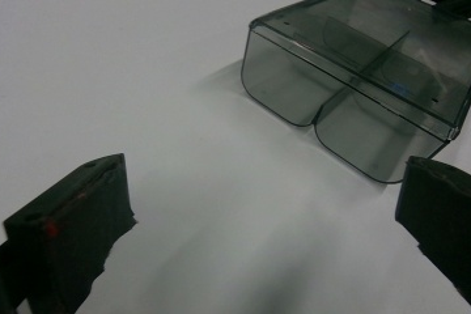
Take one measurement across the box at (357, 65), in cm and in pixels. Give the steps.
Physical size: about 12.3 cm
Edges: (260, 17), (464, 118)
Size in the image = sqrt((464 - 260)^2 + (118 - 17)^2) = 228 px
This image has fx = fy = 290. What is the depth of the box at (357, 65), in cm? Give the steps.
Depth = focal length * physical size / size in the image = 290 * 12.3 / 228 = 15.6 cm
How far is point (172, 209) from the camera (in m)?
0.136
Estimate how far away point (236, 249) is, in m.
0.129
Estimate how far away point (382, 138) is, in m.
0.152
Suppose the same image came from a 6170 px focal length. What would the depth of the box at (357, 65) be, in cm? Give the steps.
Depth = focal length * physical size / size in the image = 6170 * 12.3 / 228 = 332.9 cm
